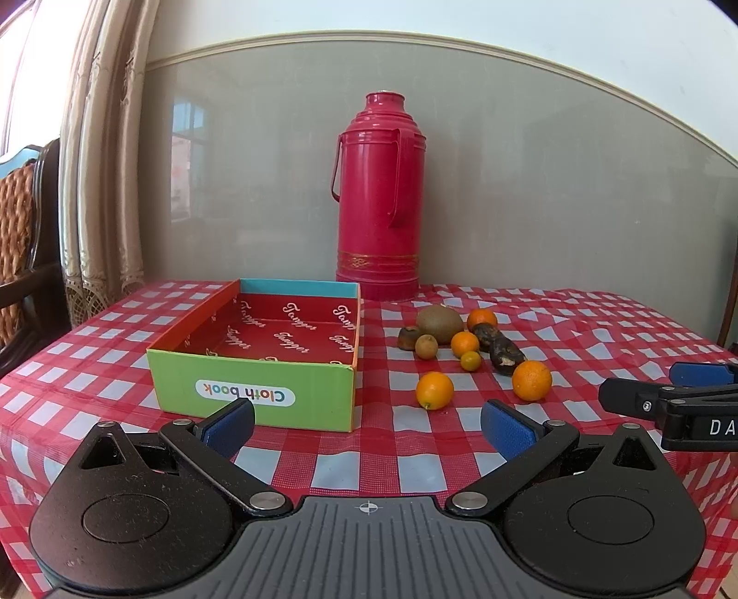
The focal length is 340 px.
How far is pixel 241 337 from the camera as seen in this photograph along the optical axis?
39.6cm

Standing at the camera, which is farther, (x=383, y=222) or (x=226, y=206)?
(x=226, y=206)

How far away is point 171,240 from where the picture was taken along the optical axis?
0.68m

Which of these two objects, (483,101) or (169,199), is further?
(169,199)

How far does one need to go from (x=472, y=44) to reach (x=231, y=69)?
52.5cm

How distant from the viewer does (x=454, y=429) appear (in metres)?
0.26

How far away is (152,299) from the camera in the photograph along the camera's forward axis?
526 millimetres

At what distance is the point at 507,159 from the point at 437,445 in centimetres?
63.4

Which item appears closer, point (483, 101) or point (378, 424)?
point (378, 424)

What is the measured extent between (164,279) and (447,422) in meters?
0.72

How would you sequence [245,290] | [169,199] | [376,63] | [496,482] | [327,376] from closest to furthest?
[496,482] < [327,376] < [245,290] < [376,63] < [169,199]

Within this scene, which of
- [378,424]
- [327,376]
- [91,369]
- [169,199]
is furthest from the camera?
[169,199]

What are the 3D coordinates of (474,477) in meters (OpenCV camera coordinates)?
(0.070, 0.106, 0.203)

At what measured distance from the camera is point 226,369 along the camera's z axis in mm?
227

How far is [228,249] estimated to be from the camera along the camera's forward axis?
686mm

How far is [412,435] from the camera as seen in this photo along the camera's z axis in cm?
25.0

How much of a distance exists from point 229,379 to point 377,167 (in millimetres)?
399

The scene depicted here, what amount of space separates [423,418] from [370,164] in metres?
0.39

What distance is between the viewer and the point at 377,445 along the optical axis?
0.775 feet

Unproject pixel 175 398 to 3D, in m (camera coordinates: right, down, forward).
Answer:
(-0.153, 0.064, 0.237)

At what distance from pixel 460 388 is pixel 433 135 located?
0.53 metres

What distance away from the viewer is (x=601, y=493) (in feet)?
0.18

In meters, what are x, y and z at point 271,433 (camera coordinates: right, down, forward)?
(-0.072, 0.087, 0.240)
